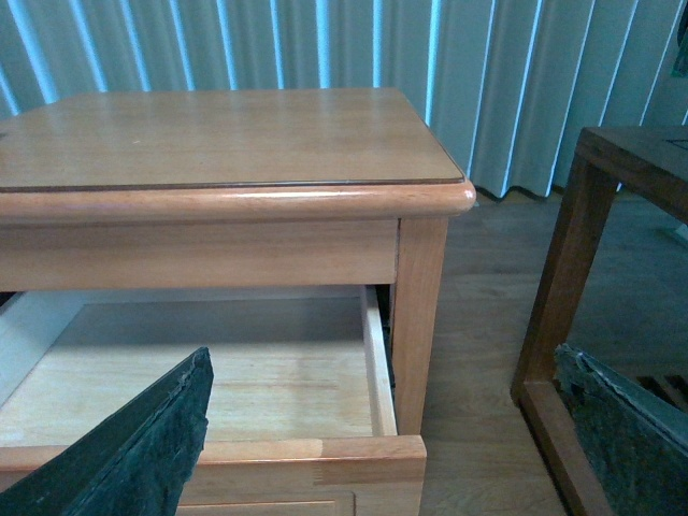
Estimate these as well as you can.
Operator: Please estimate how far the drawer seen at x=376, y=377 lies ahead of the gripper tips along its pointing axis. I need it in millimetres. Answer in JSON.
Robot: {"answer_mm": 159}
